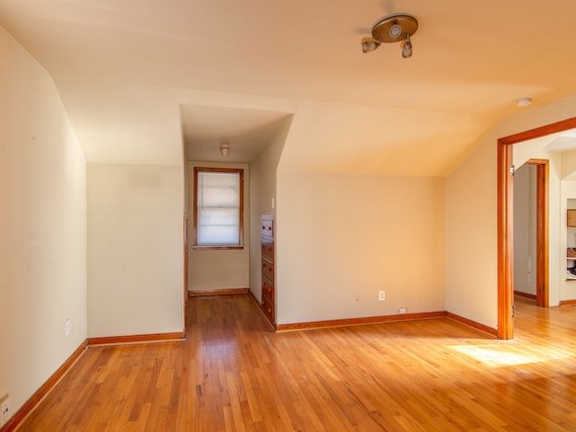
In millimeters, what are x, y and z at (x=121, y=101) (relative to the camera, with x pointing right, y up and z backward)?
(-1434, 987, -2859)

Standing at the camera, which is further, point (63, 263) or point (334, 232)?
point (334, 232)

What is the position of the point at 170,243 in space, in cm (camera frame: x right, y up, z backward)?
(-130, -30, -368)

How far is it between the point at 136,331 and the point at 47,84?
2.50m

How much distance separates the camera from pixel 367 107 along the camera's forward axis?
338 cm

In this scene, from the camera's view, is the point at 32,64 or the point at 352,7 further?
the point at 32,64

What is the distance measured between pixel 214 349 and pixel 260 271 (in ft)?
5.45

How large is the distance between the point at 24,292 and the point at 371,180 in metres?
3.68

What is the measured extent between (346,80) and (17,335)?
296 centimetres

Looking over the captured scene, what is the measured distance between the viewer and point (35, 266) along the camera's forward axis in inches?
92.7

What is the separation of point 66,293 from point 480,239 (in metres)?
4.44

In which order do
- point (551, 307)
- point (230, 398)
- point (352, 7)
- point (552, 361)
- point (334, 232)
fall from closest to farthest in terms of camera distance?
point (352, 7), point (230, 398), point (552, 361), point (334, 232), point (551, 307)

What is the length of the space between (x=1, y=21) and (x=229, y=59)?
51.2 inches

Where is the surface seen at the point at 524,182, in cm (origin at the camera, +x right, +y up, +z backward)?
(387, 55, -551)

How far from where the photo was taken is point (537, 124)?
3.39 metres

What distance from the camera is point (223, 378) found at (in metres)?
2.78

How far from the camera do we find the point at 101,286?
3.51 meters

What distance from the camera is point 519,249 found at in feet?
18.1

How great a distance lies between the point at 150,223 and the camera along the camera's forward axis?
11.9 ft

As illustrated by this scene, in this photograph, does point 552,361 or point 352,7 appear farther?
point 552,361

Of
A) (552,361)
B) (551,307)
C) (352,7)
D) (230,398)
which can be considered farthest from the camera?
(551,307)

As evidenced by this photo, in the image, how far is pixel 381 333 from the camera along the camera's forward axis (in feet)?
12.9

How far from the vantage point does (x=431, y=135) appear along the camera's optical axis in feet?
12.7
